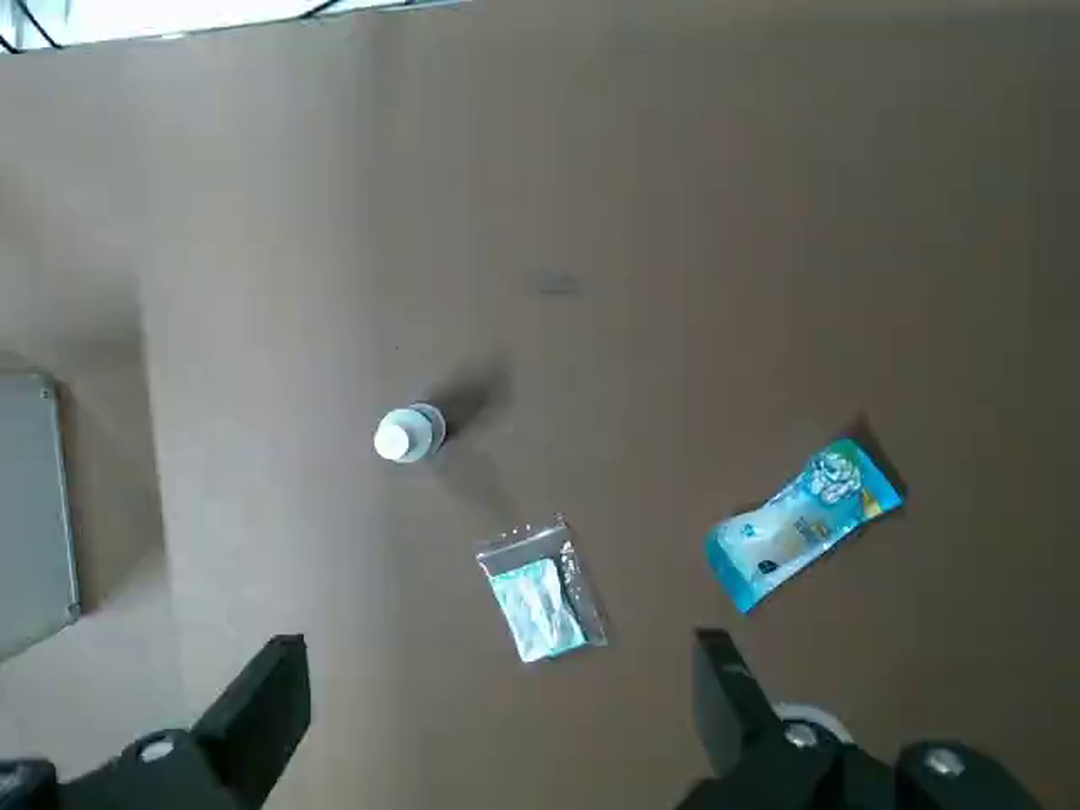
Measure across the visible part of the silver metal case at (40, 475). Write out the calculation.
Real size ≈ 24.7 cm
Endpoints: (40, 373), (40, 642)
Size in pixels = 642 - 373 = 269 px
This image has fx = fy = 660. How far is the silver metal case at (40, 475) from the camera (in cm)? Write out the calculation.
Depth = focal length * real size / size in pixels = 660 * 24.7 / 269 = 60.6 cm
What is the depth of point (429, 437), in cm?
55.0
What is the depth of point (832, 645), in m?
0.590
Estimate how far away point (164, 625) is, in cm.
64.3
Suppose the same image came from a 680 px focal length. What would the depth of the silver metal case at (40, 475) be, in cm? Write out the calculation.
Depth = focal length * real size / size in pixels = 680 * 24.7 / 269 = 62.4 cm
